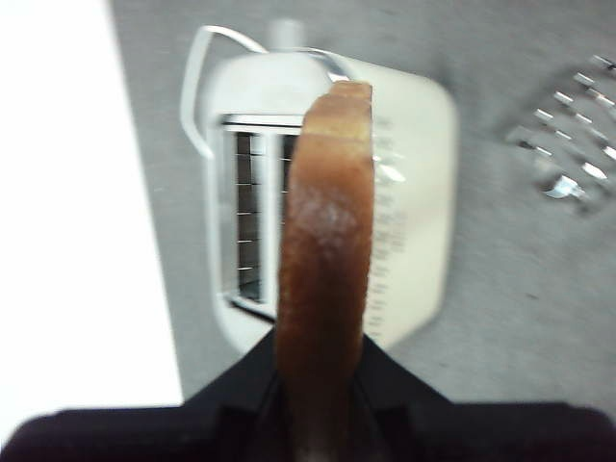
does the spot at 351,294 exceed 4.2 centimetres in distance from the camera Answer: Yes.
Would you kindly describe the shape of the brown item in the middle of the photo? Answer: It is long and narrow, with a slightly curved outline.
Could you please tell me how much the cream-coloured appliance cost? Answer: Sorry, the photo can't show that.
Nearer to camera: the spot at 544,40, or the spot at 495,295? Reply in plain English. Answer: the spot at 544,40
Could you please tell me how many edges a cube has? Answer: A cube has twelve edges.
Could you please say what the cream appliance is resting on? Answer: A grey surface.
